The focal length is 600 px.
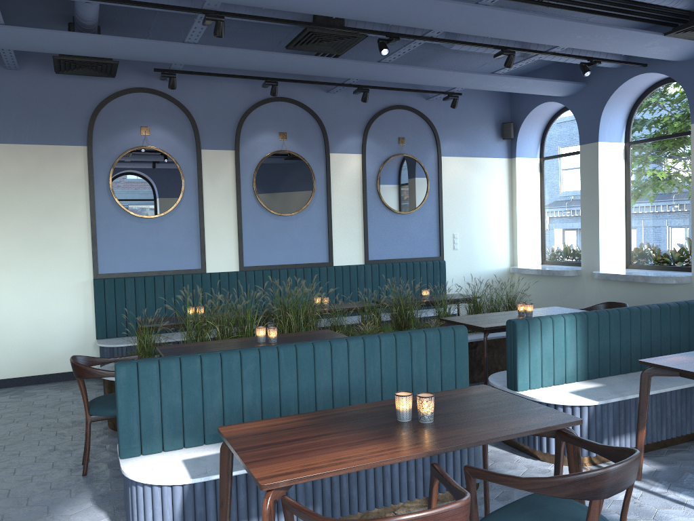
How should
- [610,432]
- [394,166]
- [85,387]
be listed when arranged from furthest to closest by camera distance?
[394,166]
[85,387]
[610,432]

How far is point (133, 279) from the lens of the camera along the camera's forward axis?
23.3 ft

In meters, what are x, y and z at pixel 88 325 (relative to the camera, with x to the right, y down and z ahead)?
(-3.00, 0.76, 6.97)

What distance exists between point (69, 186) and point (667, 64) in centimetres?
697

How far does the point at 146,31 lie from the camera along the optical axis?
6694 mm

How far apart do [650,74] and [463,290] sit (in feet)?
12.4

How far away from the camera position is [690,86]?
6.63 m

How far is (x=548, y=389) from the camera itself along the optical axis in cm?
425

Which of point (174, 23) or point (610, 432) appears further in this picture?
point (174, 23)

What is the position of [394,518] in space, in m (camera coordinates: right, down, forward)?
(0.13, 0.73, 1.70)

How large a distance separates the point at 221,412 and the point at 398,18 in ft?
11.6

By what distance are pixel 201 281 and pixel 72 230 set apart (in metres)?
1.57

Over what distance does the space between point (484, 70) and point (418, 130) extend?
4.31 ft

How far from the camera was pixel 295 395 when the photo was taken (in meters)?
3.51

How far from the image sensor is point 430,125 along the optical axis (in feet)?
28.7

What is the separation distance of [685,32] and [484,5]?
2.29m

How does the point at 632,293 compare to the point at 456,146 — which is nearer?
the point at 632,293

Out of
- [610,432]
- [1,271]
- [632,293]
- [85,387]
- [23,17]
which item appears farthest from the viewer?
[632,293]

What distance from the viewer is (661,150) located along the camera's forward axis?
755 cm

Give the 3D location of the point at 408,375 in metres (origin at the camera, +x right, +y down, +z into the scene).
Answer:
(0.39, 0.73, 3.82)

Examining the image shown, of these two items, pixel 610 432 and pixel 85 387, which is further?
pixel 85 387

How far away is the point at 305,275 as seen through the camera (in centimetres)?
797

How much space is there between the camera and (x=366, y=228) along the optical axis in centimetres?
838
